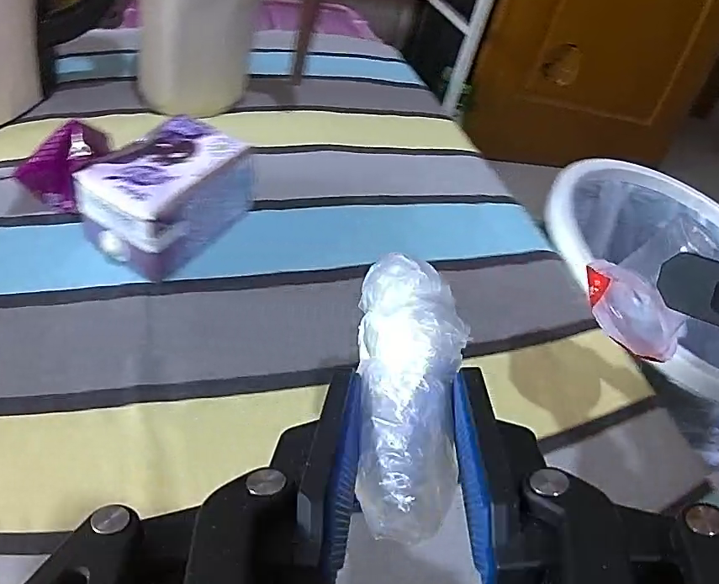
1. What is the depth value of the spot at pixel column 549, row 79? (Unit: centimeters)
121.3 centimetres
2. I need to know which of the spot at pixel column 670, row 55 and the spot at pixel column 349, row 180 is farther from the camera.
The spot at pixel column 670, row 55
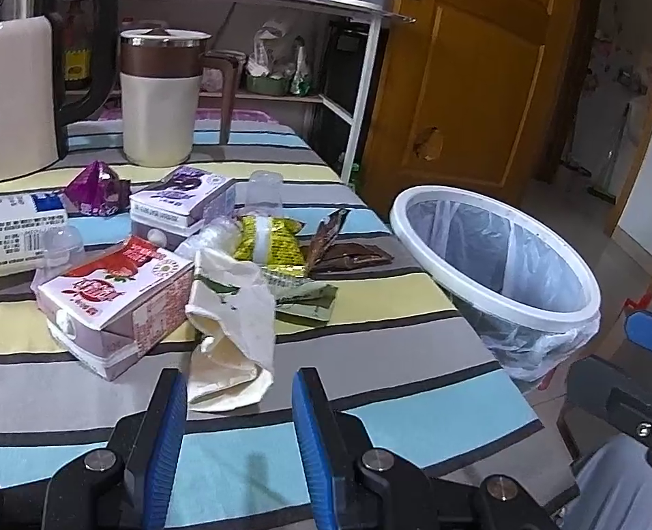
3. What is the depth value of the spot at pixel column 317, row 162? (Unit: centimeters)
49.2 centimetres
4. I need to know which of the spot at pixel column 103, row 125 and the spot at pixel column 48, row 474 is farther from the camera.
The spot at pixel column 103, row 125
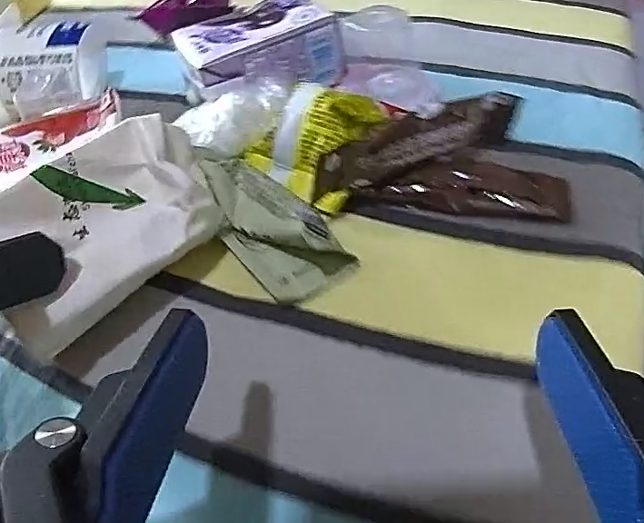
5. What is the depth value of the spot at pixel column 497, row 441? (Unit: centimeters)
14.6 centimetres
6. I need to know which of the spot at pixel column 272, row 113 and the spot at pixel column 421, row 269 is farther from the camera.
The spot at pixel column 272, row 113
